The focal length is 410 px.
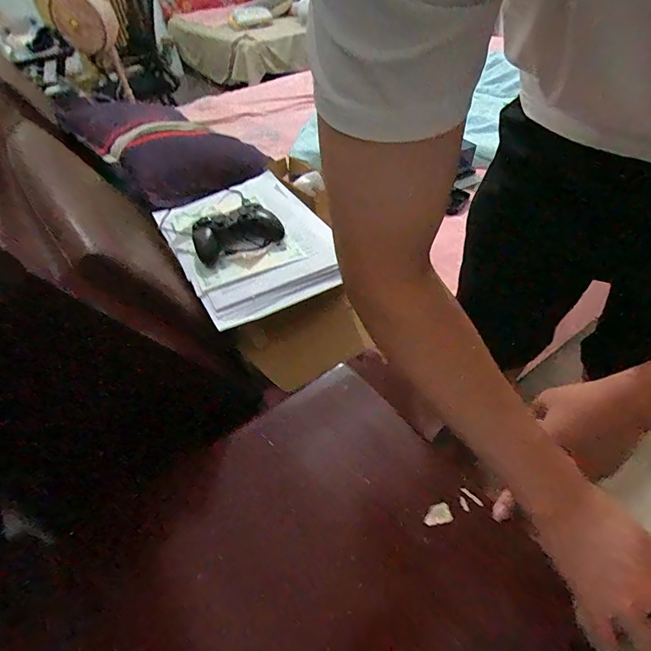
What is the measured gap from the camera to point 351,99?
9.09 inches

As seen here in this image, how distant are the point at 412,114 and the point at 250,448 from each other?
0.461 meters

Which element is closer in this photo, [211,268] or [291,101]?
[211,268]

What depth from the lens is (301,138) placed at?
1450mm

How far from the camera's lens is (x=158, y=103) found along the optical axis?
247.1 centimetres

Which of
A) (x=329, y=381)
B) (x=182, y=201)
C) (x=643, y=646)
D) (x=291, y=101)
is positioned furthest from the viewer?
(x=291, y=101)

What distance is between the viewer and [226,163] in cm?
124.7

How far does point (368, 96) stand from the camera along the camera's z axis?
0.226 meters

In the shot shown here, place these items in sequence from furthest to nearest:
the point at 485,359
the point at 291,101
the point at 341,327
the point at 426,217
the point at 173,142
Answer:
the point at 291,101 > the point at 173,142 > the point at 341,327 > the point at 485,359 > the point at 426,217

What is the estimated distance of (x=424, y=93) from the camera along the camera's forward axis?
0.224 meters

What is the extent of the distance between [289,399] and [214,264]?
25.2 cm

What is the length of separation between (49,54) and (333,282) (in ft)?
6.032

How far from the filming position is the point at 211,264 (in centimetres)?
66.1

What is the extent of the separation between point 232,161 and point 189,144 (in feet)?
0.609

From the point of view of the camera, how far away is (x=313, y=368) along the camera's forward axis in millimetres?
851

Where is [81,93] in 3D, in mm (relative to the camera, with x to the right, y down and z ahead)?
(-1016, -967, 1698)

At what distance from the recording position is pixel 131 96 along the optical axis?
7.169 ft

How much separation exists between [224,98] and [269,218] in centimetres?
146.9

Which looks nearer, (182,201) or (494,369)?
(494,369)

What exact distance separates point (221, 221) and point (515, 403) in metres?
0.525

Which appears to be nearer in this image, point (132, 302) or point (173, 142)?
point (132, 302)

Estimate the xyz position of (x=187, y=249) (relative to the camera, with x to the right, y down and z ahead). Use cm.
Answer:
(-23.6, -13.0, 69.9)

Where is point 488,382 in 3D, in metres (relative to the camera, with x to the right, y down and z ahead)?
(0.193, 0.067, 0.482)
